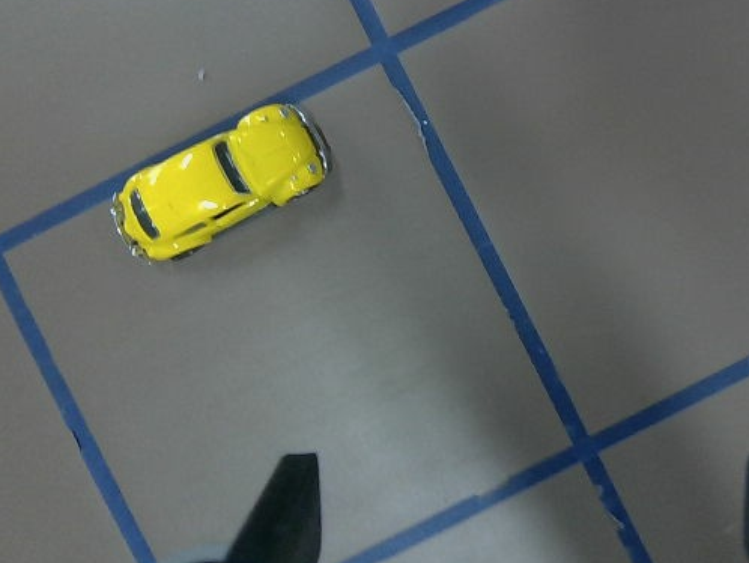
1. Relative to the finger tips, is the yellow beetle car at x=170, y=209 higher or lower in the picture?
In the picture, the yellow beetle car at x=170, y=209 appears higher than the finger tips.
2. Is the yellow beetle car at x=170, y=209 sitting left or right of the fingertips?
Pretty sure it's left.
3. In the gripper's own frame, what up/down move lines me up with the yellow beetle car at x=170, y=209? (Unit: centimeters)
Move 4.3 cm up.
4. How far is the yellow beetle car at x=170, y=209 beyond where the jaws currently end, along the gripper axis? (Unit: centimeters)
19.6 cm or so.
